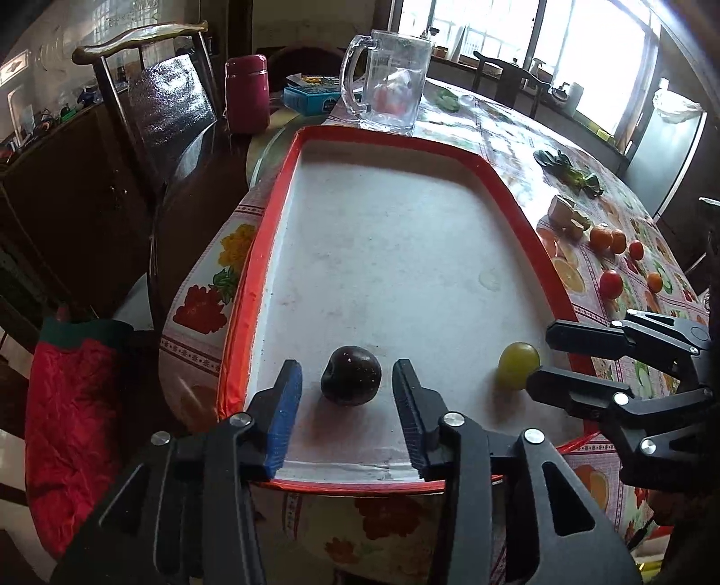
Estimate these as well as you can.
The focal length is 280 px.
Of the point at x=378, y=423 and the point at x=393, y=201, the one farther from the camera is the point at x=393, y=201.
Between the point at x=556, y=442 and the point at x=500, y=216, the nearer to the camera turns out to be the point at x=556, y=442.
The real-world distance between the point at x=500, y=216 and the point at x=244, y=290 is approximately 23.7 cm.
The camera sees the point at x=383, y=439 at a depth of 11.9 cm.
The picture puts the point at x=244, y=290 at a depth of 12.6 cm.
